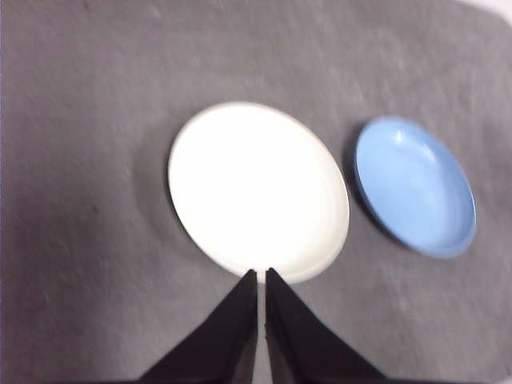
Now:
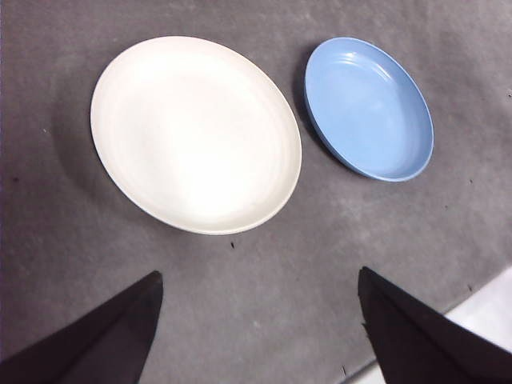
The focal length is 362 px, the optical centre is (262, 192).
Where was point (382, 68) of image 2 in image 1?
[425, 147]
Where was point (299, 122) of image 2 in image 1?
[348, 189]
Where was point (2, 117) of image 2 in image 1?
[95, 154]
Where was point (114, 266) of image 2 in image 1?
[167, 298]
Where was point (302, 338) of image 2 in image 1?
out of view
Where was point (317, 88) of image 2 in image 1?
[364, 159]
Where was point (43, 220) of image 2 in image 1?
[114, 247]
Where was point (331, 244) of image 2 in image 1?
[369, 309]
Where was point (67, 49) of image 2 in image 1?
[155, 105]
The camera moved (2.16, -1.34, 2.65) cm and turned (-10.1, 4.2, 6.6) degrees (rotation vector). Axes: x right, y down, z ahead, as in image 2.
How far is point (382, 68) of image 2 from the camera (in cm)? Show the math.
Same point in image 1: (425, 147)
Lens distortion: small
Corrected for the turn = (425, 147) rotated by (10.1, -4.2, -6.6) degrees = (390, 65)
Shift in x = 390 - 382 = 8 px, too small to triangulate
Depth ≈ 50.7 cm
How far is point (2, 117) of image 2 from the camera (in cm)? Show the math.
Same point in image 1: (95, 154)
Lens distortion: small
Corrected for the turn = (95, 154) rotated by (10.1, -4.2, -6.6) degrees = (48, 108)
Shift in x = 48 - 2 = 46 px
Pixels from centre = 48 - 262 = -214 px
Depth = (focal length × move right - pixels from centre × move ahead) / shift = (362 × 2.16 - (-214) × 2.65) / 46 = (781.92 - (-567.1)) / 46 = 1349.02 / 46 = 29.3 cm
